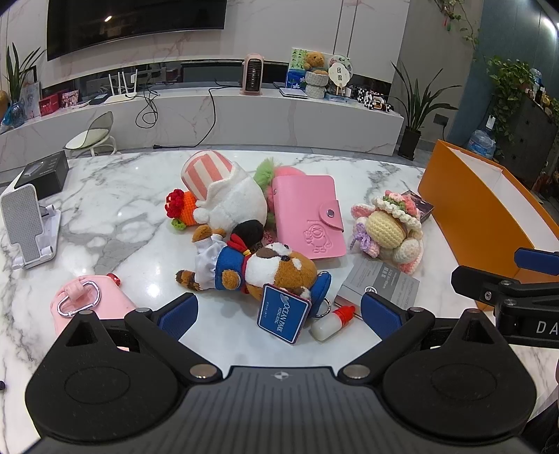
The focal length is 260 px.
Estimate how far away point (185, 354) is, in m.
0.07
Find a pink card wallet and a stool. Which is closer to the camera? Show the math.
Pink card wallet: at (307, 216), depth ~ 29.5 cm
Stool: at (92, 136), depth ~ 99.4 cm
Depths: 29.5 < 99.4
Answer: pink card wallet
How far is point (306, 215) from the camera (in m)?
0.29
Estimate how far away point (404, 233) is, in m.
0.27
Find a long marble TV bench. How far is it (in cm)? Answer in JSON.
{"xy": [245, 115], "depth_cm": 134.6}
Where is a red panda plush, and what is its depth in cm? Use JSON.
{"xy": [272, 268], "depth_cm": 21.1}
